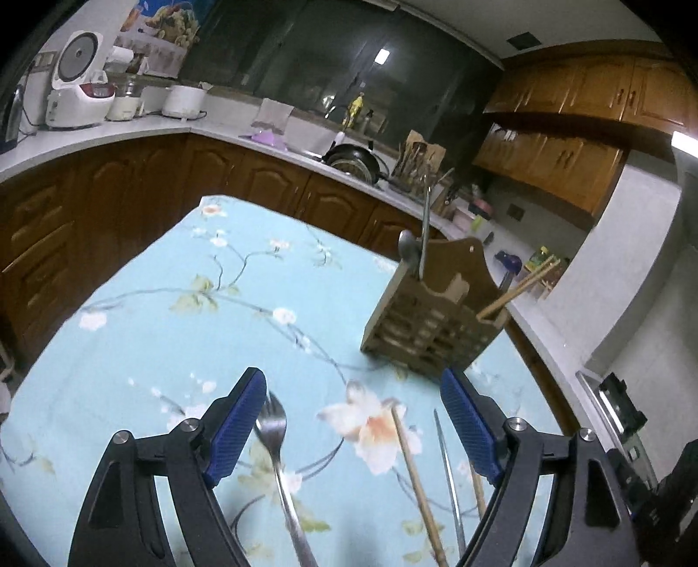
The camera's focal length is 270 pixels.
distance camera to the spot at pixel [457, 418]: 0.093 m
further back: the spot at pixel [123, 231] or the spot at pixel [153, 424]: The spot at pixel [123, 231]
the spot at pixel [120, 359] z distance from camera: 0.184 m
camera-to-spot at pixel [218, 201] distance: 0.518 m
